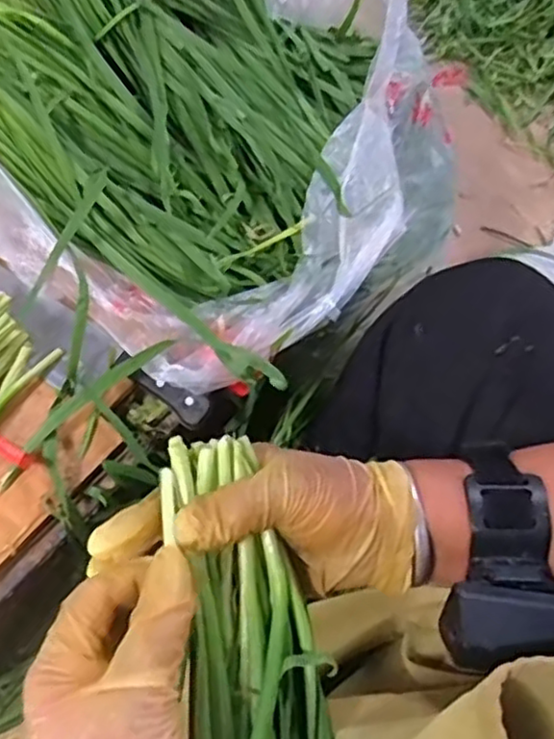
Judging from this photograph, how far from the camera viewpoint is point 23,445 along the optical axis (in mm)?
585

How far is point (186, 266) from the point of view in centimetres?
64.1

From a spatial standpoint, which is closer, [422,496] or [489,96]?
[422,496]

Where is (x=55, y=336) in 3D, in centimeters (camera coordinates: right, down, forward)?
(-21.7, -3.3, 64.6)

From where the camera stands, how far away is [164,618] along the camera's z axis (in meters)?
0.283

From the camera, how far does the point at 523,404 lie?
0.452 m

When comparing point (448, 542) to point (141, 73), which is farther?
point (141, 73)

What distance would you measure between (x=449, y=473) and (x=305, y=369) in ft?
1.167

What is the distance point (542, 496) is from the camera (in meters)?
0.343

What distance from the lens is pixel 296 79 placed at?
737mm

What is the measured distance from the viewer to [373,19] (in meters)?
0.775

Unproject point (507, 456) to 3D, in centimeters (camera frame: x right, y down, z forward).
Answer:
(11.7, 4.4, 36.2)

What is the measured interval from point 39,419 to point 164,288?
0.166m

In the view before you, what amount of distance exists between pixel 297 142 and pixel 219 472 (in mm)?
444

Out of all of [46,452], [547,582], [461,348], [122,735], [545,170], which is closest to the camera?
[122,735]

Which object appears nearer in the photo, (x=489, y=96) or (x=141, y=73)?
(x=141, y=73)

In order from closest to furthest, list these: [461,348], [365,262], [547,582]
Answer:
[547,582] < [461,348] < [365,262]

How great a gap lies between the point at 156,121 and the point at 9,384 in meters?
0.291

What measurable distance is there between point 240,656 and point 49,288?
15.60 inches

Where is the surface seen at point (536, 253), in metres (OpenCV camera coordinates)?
(0.396, -0.179, 1.086)

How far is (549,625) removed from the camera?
1.043 ft

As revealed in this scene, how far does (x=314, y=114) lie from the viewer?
0.717 meters

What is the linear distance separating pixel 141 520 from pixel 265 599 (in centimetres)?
7.0
